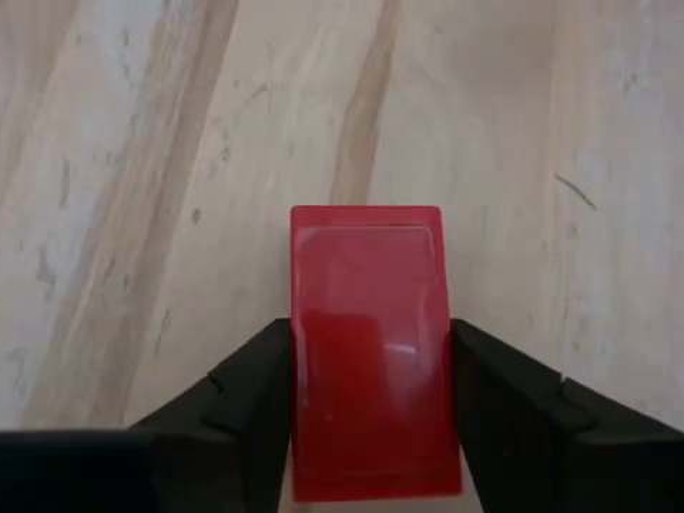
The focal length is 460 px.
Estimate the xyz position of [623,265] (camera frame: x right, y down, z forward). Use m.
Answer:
(0.073, 0.002, 0.123)

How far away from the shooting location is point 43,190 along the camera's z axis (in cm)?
11.7

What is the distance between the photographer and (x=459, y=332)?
9.7cm

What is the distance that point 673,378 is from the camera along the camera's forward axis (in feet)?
0.381

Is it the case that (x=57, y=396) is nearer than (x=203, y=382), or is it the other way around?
(x=203, y=382)

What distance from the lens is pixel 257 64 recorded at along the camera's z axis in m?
0.130

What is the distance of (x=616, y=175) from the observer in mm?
129

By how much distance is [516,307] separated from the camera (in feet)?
0.387

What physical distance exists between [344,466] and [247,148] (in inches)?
3.24

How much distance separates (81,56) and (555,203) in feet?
0.453

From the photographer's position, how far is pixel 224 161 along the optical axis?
4.82 inches

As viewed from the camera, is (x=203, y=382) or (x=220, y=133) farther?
(x=220, y=133)

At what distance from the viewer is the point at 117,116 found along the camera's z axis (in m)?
0.124

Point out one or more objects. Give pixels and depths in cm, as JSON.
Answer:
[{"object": "red rectangular block", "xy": [372, 342], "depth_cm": 9.5}]

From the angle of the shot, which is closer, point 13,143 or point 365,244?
point 365,244

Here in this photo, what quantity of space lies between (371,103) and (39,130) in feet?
0.300

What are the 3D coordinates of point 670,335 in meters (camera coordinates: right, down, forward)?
(0.083, 0.020, 0.119)

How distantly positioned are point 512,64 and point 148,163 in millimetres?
107
